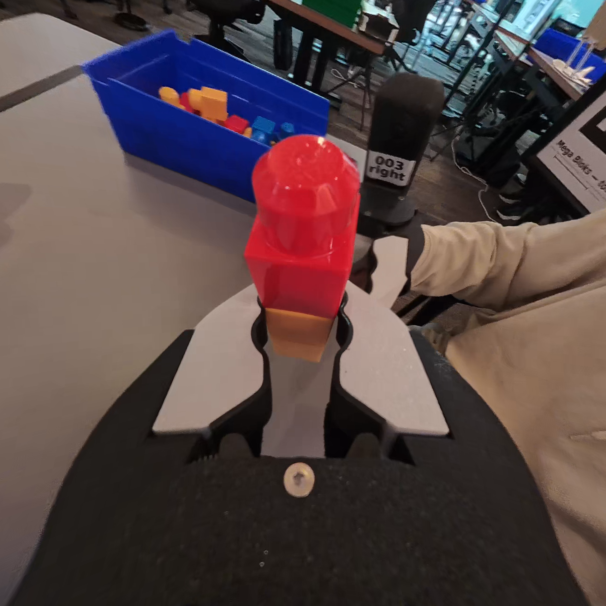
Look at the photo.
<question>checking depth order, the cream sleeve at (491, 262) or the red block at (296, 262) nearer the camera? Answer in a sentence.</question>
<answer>Out of the cream sleeve at (491, 262) and the red block at (296, 262), closest to the camera is the red block.</answer>
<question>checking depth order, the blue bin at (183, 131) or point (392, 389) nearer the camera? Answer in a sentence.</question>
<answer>Out of the blue bin at (183, 131) and point (392, 389), closest to the camera is point (392, 389).</answer>
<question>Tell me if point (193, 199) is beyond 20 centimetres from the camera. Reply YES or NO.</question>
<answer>YES</answer>
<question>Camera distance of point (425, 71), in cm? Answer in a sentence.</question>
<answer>Measured from the camera, point (425, 71) is 388.2 centimetres away.</answer>
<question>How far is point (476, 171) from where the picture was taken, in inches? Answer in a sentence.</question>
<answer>In this image, the depth of point (476, 171) is roughly 102.3 inches.</answer>
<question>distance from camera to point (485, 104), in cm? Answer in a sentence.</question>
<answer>Seen from the camera, point (485, 104) lies at a depth of 279.5 centimetres.</answer>
